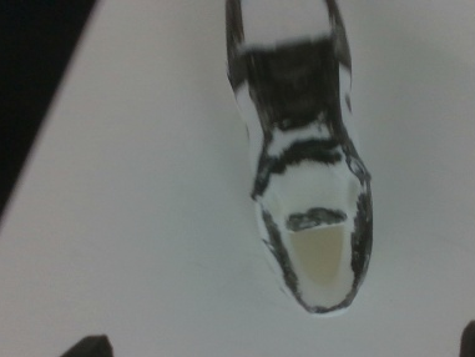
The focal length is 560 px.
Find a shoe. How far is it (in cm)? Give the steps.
Position in the image: (289, 68)
Endpoints: (251, 161), (354, 144)
Size in the image = sqrt((354 - 251)^2 + (161 - 144)^2) = 104 px
Real size ≈ 4.2 cm
Depth = focal length * real size / size in the image = 560 * 4.2 / 104 = 22.6 cm
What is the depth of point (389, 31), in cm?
26.8
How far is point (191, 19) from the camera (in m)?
0.269
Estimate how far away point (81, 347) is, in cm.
10.9
